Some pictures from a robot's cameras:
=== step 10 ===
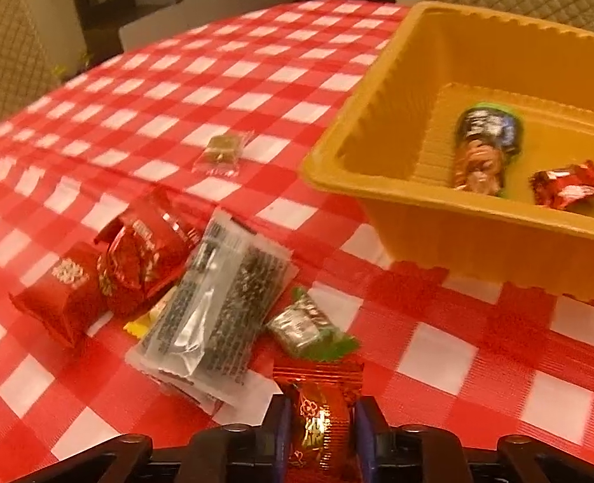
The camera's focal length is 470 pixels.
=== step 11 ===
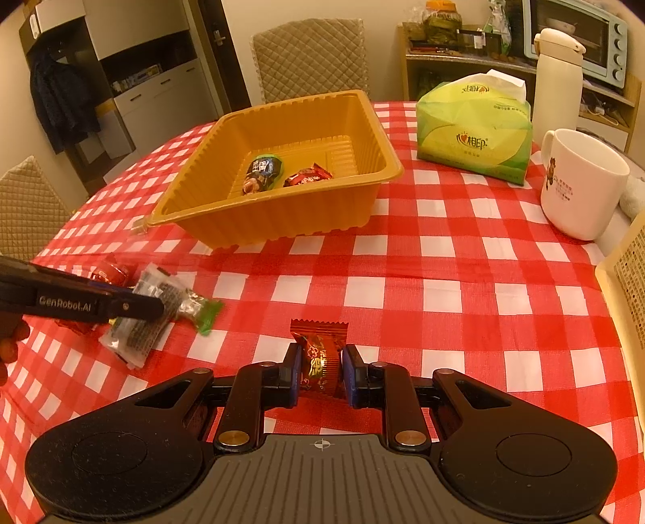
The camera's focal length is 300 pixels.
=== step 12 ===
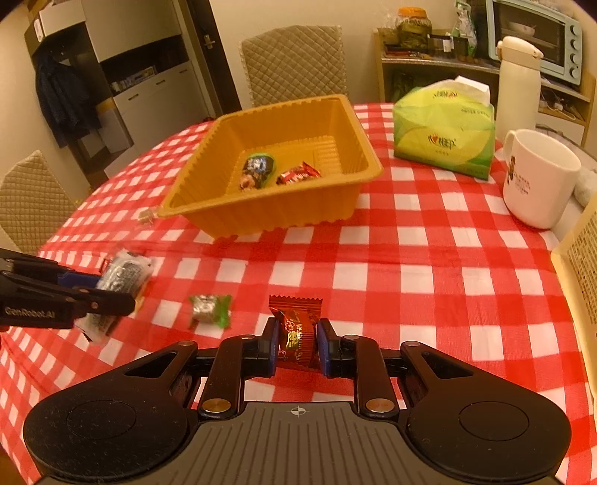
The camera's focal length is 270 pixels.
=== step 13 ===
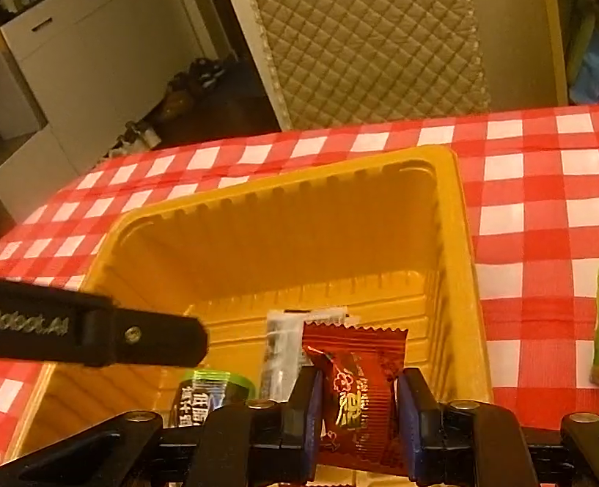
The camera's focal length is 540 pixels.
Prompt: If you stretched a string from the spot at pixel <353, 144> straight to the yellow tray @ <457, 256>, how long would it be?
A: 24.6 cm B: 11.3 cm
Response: A: 24.6 cm

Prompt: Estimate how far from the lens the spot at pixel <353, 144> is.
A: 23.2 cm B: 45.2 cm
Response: B: 45.2 cm

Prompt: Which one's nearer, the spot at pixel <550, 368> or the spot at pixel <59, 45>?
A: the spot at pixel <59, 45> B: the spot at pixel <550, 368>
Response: B: the spot at pixel <550, 368>

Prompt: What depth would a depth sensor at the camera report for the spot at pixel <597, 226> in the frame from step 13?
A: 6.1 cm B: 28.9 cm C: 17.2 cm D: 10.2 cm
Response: B: 28.9 cm

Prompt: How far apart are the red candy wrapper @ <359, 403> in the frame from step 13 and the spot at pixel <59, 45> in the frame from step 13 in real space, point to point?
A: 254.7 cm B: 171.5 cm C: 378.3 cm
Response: A: 254.7 cm

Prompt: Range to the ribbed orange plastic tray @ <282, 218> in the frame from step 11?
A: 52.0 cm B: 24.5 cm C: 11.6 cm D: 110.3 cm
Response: B: 24.5 cm

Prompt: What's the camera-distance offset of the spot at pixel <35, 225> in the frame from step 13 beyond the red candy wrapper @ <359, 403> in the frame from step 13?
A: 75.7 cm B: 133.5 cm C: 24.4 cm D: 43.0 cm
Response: D: 43.0 cm

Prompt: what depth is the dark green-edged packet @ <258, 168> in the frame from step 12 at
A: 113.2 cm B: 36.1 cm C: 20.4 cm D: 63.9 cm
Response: B: 36.1 cm

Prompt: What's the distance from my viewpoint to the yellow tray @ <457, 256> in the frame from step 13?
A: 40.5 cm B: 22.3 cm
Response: B: 22.3 cm

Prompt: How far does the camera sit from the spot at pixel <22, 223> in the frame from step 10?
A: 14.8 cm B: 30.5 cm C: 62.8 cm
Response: B: 30.5 cm

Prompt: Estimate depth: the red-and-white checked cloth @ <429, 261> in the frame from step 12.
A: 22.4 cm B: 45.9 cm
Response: A: 22.4 cm

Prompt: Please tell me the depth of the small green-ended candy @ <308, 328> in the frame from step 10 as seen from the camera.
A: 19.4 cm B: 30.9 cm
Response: A: 19.4 cm

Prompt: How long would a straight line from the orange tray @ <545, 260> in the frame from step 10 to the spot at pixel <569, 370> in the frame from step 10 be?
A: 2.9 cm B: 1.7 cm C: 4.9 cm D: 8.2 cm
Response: C: 4.9 cm

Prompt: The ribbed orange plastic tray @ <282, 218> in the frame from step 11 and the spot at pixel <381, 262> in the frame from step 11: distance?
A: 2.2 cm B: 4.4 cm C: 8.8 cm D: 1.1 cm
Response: C: 8.8 cm

